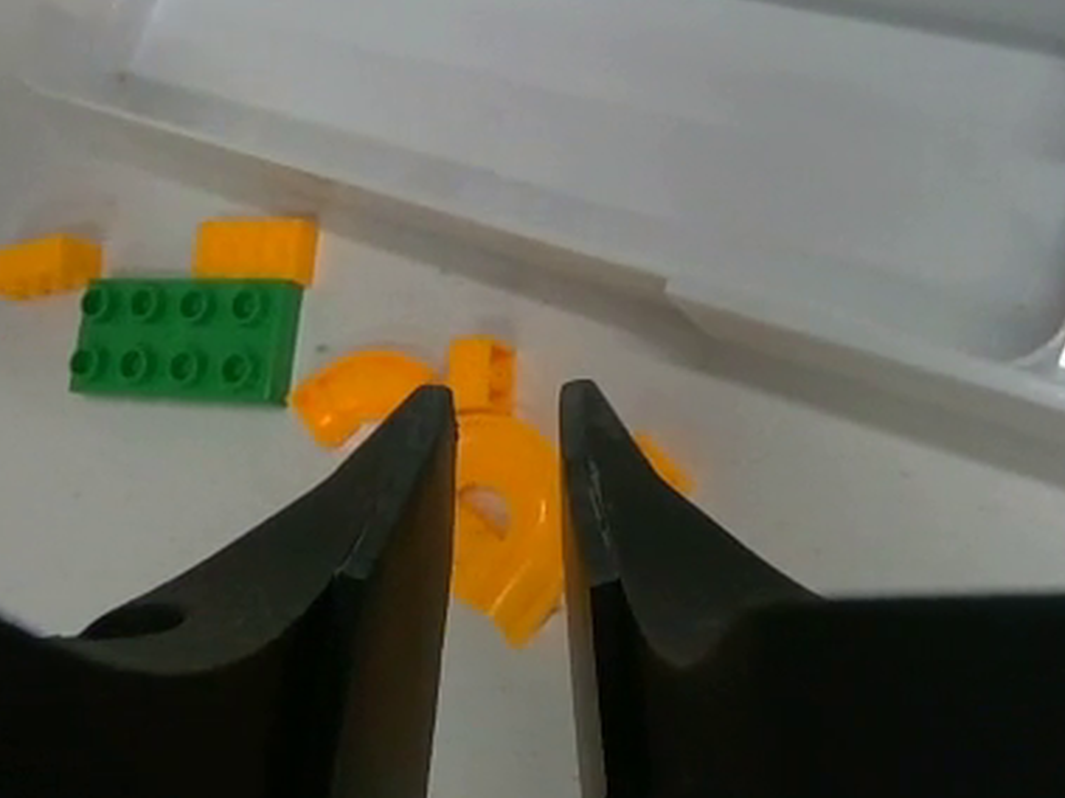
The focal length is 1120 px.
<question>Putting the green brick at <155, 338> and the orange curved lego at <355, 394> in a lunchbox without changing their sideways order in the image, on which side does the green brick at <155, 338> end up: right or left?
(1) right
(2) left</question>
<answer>(2) left</answer>
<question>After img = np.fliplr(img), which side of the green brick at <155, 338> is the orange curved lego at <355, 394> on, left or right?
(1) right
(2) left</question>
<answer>(2) left</answer>
